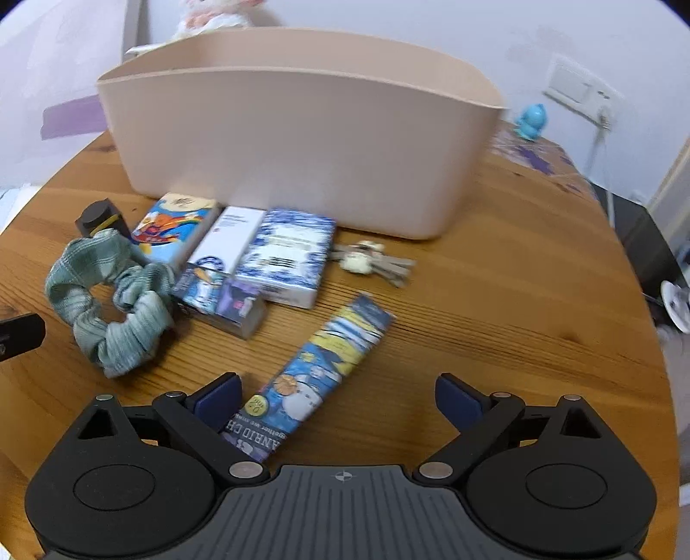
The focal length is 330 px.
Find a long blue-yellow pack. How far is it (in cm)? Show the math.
Position in the image: (311, 379)
Edges: (291, 359), (327, 395)
Size in the image = √((327 - 291)² + (395 - 359)²) = 51 px
True size ≈ 2.4 cm
Depth = focal length × true size / size in the image = 330 × 2.4 / 51 = 15.5 cm
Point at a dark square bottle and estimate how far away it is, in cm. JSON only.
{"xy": [101, 218], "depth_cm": 16.5}
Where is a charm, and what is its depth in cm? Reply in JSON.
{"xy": [371, 259], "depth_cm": 20.3}
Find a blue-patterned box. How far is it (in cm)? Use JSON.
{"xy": [289, 254], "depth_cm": 18.6}
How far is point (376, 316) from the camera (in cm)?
16.8
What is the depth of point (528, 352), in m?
0.19
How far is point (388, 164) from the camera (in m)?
0.18
